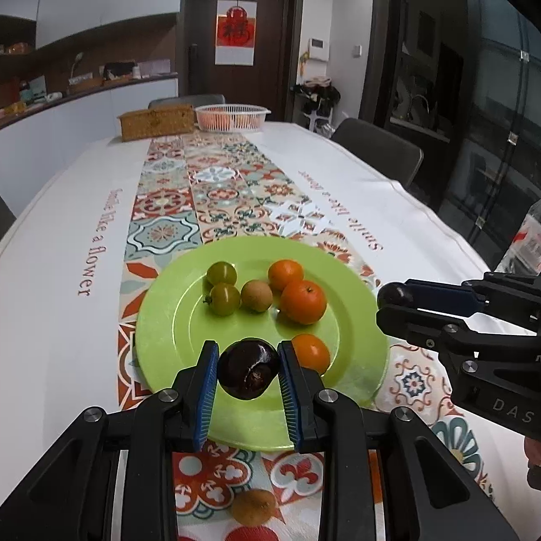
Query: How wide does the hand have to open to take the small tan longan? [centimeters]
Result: 2.8
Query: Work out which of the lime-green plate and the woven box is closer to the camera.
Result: lime-green plate
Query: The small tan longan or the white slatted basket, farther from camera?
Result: white slatted basket
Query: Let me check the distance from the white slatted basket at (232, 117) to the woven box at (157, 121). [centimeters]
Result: 25.0
